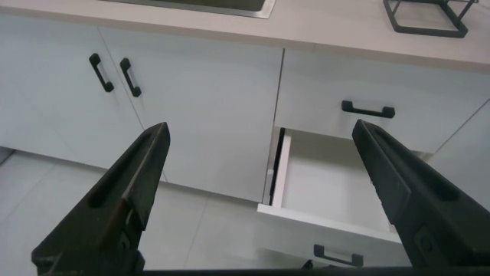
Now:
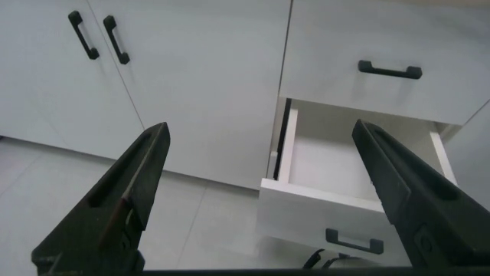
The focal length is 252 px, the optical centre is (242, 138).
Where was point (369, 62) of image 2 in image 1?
[350, 102]
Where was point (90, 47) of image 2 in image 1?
[106, 82]
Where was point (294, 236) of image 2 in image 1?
[287, 249]
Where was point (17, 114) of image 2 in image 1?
[33, 132]
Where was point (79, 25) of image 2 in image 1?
[98, 65]
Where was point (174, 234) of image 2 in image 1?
[179, 241]
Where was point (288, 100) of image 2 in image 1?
[282, 129]
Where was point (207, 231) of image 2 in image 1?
[210, 238]
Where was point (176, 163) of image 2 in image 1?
[179, 176]
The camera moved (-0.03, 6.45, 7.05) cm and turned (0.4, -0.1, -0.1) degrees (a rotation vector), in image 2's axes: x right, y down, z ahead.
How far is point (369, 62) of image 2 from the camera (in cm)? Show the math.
Same point in image 1: (350, 102)
Lens distortion: small
Without the rotation = (350, 102) rotated by (-0.4, 0.1, 0.1) degrees = (350, 104)
Parallax in y = 104 - 62 = 42 px
Pixels from centre = 104 - 138 = -34 px
Depth = (focal length × move down - pixels from centre × move ahead) / parallax = (252 × 6.45 - (-34) × 7.05) / 42 = (1625.4 - (-239.7)) / 42 = 1865.1 / 42 = 44.4 cm
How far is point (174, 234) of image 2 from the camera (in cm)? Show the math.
Same point in image 1: (179, 241)
Lens distortion: small
Without the rotation = (179, 241) rotated by (-0.4, 0.1, 0.1) degrees = (179, 243)
Parallax in y = 243 - 234 = 9 px, too small to triangulate
Depth ≈ 90.2 cm
